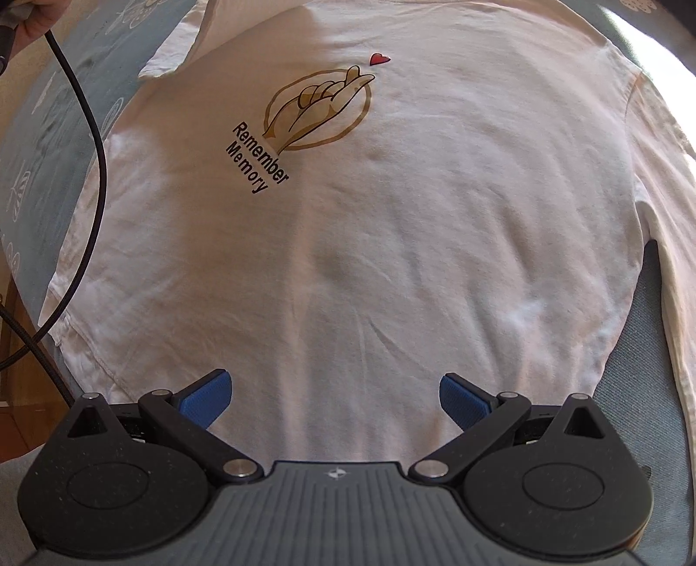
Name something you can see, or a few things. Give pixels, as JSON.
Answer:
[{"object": "grey-blue flower-patterned bed sheet", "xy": [39, 183]}]

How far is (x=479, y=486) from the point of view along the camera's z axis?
0.159ft

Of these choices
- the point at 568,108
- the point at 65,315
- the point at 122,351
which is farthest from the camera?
the point at 65,315

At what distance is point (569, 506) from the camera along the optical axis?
0.037 metres

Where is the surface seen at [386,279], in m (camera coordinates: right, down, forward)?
(0.026, -0.011, 0.167)

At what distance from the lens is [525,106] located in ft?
0.492

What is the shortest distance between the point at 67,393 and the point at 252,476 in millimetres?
350

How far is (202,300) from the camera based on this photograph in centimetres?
19.9

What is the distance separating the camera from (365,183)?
0.574ft

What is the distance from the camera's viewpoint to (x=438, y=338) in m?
0.158

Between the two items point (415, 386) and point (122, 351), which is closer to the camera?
point (415, 386)

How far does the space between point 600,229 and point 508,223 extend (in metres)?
0.058

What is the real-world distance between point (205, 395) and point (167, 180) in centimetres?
19.8

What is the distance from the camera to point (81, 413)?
0.214 ft

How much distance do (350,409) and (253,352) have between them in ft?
0.214

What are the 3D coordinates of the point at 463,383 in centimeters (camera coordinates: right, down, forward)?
(4.8, 3.1, 11.3)

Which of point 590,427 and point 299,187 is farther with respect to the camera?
point 299,187

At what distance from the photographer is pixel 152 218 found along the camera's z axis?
0.734 ft
